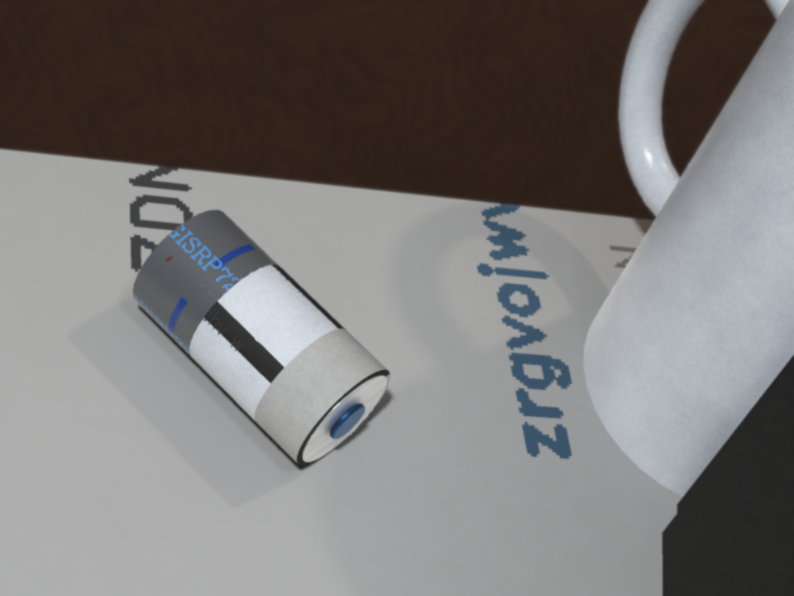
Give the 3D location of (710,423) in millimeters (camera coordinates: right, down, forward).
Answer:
(65, 26, 349)

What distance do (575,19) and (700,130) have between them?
0.096m

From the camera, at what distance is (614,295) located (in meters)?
0.374

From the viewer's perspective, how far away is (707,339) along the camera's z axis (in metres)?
0.338

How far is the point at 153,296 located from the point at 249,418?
32 mm

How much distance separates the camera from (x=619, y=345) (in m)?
0.364

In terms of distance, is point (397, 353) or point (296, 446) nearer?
point (296, 446)

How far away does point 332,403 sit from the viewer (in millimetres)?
326

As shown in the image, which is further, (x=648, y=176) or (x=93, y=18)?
(x=93, y=18)

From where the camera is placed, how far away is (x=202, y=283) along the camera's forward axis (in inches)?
13.21

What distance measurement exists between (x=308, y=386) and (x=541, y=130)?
1.385 ft

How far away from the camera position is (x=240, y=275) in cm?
33.6

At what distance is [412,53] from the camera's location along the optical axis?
68.6cm

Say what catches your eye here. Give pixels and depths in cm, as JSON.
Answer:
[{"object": "battery", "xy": [260, 335], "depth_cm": 33.1}]

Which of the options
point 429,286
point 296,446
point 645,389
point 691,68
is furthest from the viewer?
point 691,68

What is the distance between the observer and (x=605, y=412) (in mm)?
372

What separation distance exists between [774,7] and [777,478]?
0.319 ft

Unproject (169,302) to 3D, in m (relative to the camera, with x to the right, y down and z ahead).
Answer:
(-0.046, 0.001, 0.339)
